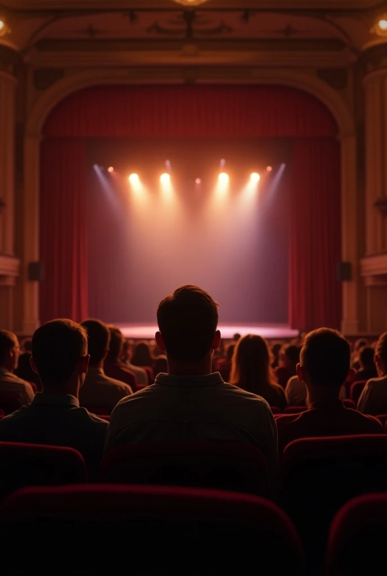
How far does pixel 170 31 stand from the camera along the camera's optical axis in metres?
12.1

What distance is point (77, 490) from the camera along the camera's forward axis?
853 mm

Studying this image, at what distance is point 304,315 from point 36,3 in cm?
851

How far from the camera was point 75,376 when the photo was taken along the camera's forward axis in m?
1.91

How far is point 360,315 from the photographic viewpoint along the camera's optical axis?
1261cm

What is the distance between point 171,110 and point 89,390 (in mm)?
10506

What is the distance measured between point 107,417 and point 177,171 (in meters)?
13.5

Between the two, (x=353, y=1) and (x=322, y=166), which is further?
(x=322, y=166)

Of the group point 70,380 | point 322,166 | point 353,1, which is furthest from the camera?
point 322,166

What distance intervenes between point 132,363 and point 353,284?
23.3 feet

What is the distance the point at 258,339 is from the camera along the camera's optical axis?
11.5ft

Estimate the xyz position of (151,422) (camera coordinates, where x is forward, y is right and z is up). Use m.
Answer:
(1.51, -0.11, -0.34)

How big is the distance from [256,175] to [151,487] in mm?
15242

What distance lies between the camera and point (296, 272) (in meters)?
13.8

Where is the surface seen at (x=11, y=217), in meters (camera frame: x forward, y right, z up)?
(12.52, -3.85, 1.49)

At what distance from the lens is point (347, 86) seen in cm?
1266

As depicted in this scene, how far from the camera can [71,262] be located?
44.0 feet

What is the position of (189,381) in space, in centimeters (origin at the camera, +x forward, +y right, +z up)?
(156, -1, -25)

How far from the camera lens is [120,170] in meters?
15.3

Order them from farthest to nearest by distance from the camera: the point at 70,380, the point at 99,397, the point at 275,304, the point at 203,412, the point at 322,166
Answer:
the point at 275,304 → the point at 322,166 → the point at 99,397 → the point at 70,380 → the point at 203,412

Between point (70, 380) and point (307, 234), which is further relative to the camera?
point (307, 234)

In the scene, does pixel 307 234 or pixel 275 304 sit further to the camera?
pixel 275 304

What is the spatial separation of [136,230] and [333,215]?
227 inches
